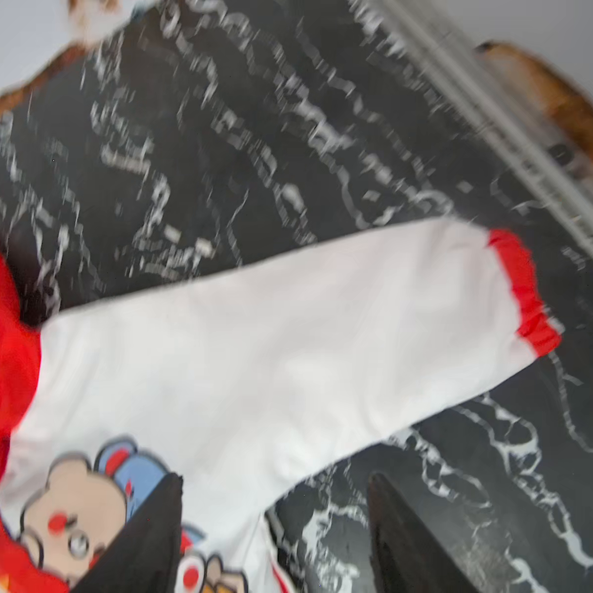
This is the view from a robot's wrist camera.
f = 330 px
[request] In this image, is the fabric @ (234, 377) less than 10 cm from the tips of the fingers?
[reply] Nope
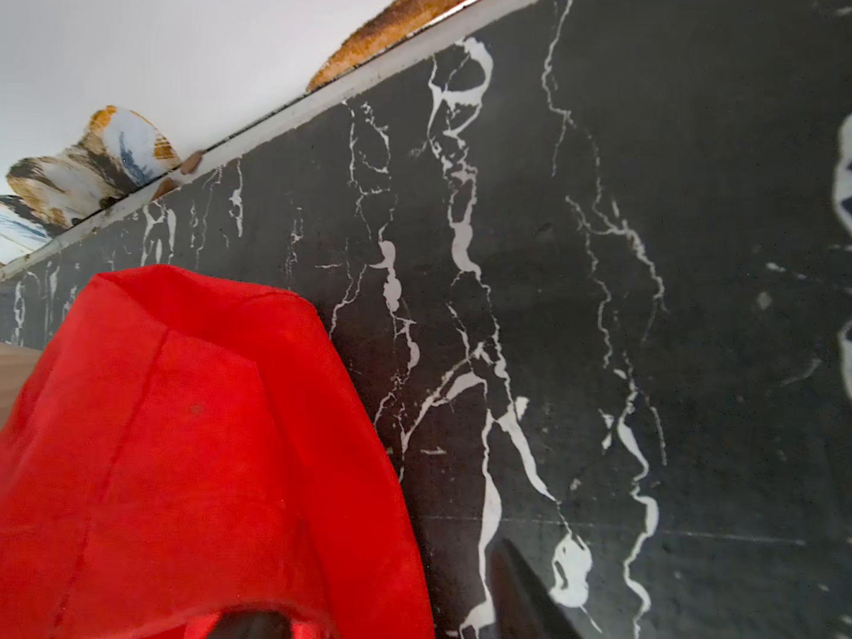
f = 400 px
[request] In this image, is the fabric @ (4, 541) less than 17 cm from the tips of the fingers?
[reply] Yep
